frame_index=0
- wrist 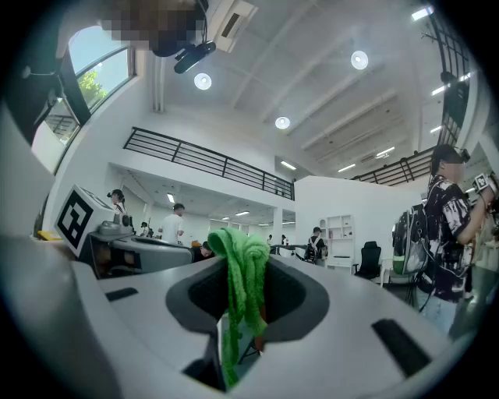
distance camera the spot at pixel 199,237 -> Looks like 556 cm.
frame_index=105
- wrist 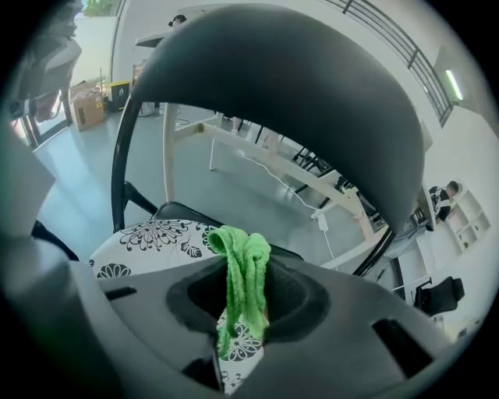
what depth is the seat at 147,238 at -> Close to 16 cm.
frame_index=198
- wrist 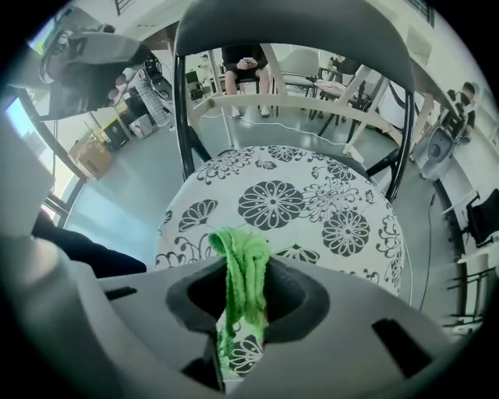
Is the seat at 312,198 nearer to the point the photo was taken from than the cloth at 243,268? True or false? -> false
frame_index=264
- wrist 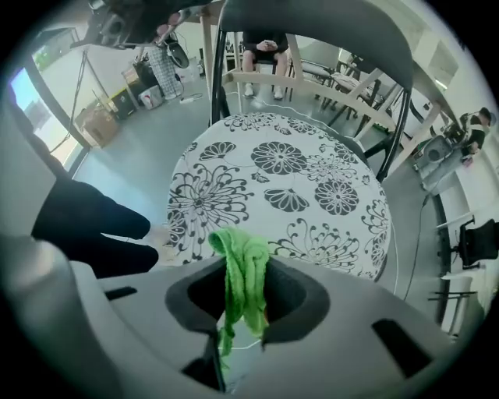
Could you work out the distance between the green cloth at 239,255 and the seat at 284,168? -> About 16 cm.
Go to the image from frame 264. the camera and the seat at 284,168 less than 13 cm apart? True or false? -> false
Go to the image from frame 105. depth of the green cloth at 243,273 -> Looks like 9 cm.
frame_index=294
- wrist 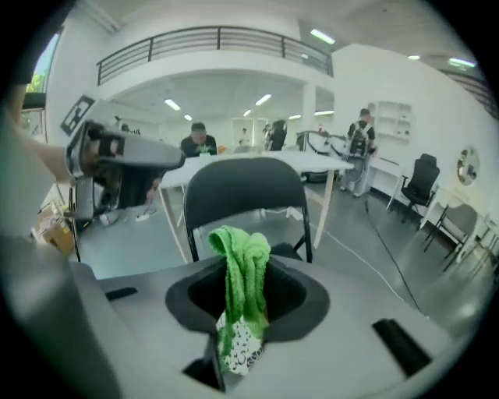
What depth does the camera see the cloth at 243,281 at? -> Approximately 9 cm.
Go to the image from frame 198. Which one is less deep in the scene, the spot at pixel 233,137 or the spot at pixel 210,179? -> It's the spot at pixel 210,179.
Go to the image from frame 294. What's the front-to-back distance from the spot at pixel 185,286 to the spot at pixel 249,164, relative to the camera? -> Depth difference is 32 cm.
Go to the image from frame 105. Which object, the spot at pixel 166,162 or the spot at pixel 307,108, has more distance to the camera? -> Farther: the spot at pixel 166,162
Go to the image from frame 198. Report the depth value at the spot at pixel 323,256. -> 13 cm from the camera.
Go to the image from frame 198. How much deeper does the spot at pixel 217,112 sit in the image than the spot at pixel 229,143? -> I'd say 41 cm.
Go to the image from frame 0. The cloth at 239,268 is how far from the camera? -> About 8 cm.
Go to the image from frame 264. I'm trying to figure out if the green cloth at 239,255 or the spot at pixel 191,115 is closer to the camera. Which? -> The green cloth at 239,255 is the nearer one.
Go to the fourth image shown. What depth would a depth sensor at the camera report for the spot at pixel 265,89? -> Maybe 123 cm.
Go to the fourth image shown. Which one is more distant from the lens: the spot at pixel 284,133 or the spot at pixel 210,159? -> The spot at pixel 284,133.
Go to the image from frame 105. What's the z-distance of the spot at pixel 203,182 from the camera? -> About 86 cm.
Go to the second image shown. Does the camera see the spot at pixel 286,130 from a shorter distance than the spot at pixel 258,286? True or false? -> false
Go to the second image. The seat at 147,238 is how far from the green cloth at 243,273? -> Straight line: 18 cm.
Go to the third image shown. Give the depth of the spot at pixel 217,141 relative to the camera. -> Roughly 103 cm.
